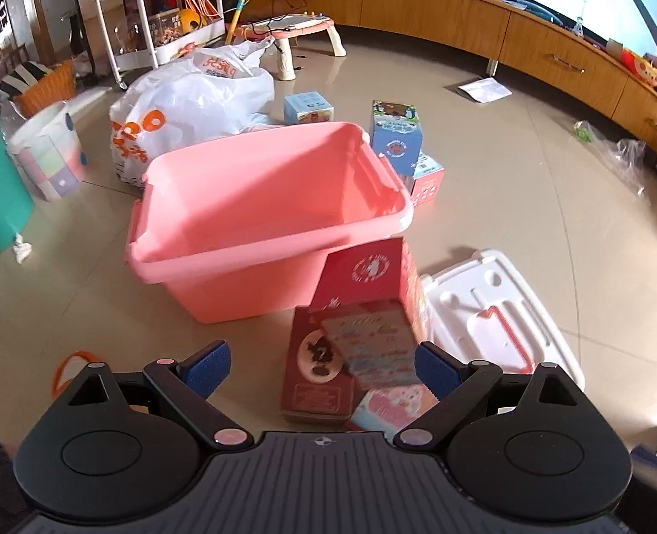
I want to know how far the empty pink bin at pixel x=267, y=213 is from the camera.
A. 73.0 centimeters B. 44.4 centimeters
B.
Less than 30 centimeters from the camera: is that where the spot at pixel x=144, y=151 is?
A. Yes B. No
B.
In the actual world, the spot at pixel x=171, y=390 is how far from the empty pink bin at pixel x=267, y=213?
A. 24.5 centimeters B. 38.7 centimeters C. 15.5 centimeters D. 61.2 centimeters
B.
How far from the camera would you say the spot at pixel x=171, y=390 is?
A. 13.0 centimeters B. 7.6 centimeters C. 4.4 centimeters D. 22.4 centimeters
B.
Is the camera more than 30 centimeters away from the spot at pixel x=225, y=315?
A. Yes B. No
A.
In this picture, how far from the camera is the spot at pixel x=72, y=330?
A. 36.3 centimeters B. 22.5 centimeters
A.
